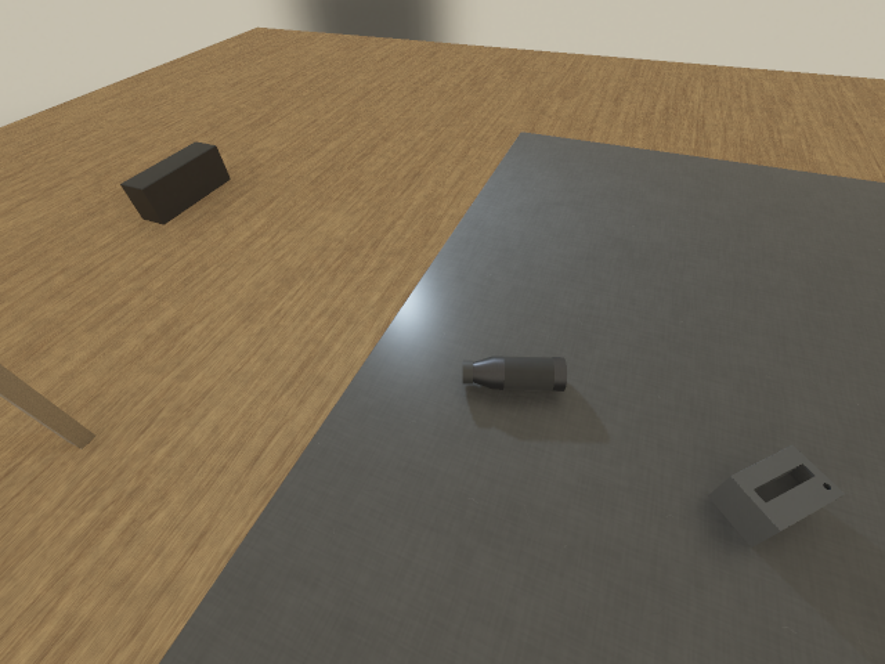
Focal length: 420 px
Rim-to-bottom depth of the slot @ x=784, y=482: 2.4 centimeters
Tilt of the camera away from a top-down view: 42 deg
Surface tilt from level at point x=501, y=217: 0 deg
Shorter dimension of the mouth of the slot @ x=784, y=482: 1.4 centimeters
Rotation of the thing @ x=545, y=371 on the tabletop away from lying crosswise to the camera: 3 deg
